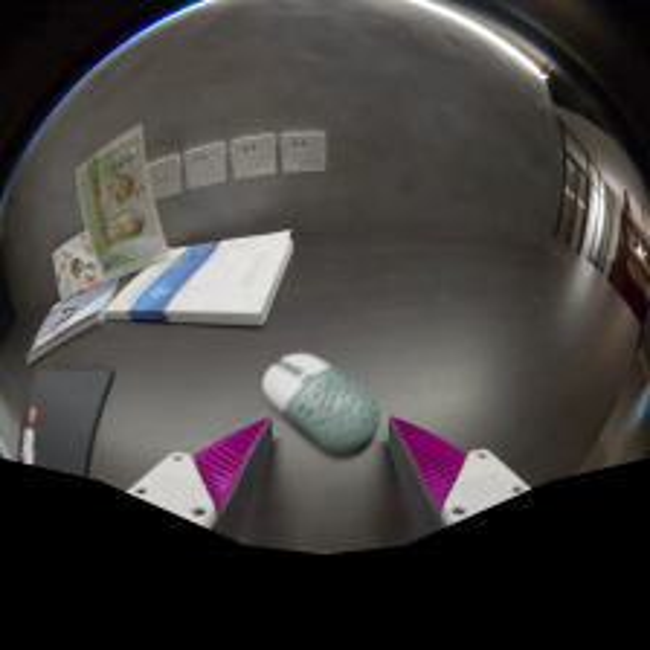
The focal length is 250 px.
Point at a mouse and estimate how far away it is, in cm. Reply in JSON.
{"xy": [340, 416], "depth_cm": 18.4}
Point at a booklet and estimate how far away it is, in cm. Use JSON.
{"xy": [230, 280], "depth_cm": 34.5}
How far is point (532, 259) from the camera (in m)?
0.543
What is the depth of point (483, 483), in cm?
6.8
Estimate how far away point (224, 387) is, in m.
0.232
